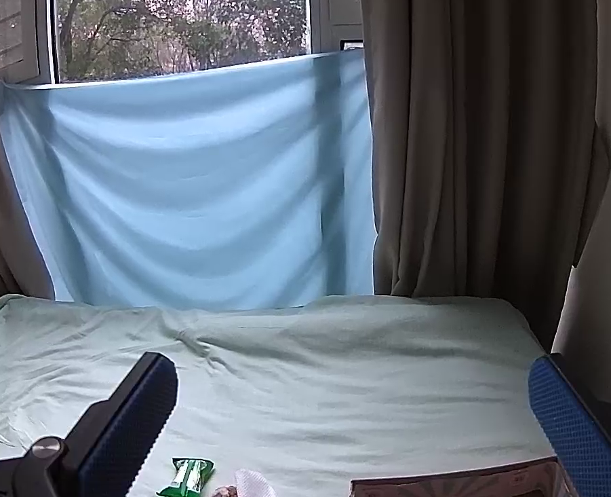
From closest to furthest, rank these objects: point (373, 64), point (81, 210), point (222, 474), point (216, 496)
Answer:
point (216, 496)
point (222, 474)
point (373, 64)
point (81, 210)

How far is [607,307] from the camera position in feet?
2.515

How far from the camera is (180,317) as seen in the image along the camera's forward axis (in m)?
1.004

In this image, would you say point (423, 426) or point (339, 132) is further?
point (339, 132)

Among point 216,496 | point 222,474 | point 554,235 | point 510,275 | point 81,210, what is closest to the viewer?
point 216,496

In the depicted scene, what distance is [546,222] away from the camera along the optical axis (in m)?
0.915

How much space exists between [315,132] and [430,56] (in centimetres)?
40.0

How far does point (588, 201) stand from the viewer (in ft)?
2.700

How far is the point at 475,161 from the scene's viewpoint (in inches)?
35.07

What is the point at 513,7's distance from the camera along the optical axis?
72.0 cm

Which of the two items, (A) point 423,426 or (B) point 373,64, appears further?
(B) point 373,64

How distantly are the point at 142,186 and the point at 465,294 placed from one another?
96.1 centimetres

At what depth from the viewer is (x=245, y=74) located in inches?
39.93

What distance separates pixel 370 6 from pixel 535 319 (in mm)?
912

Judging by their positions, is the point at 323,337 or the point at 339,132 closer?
the point at 323,337

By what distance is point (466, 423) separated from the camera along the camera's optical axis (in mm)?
662

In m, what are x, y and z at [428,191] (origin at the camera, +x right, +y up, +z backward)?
(0.271, 0.125, -0.883)

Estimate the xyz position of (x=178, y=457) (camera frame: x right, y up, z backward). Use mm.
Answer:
(-235, -372, -658)

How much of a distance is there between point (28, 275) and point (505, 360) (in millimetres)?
1417

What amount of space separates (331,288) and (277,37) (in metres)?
0.748

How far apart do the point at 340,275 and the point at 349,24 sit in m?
0.719

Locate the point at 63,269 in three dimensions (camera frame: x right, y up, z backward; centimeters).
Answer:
(-87.2, -7.8, -131.1)

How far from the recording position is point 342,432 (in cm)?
68.8
